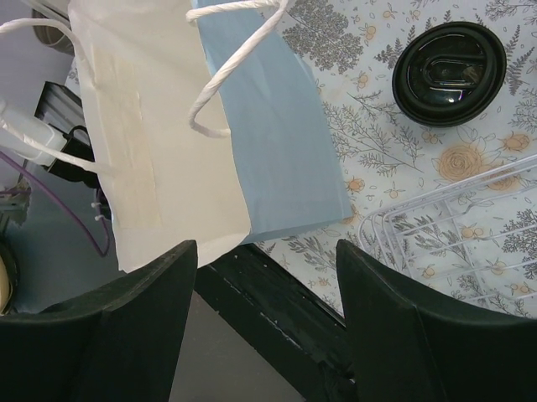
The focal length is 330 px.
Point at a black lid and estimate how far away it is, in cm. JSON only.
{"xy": [450, 71], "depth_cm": 27.8}
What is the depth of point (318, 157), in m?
0.337
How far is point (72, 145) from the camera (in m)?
0.490
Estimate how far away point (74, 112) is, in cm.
69.6
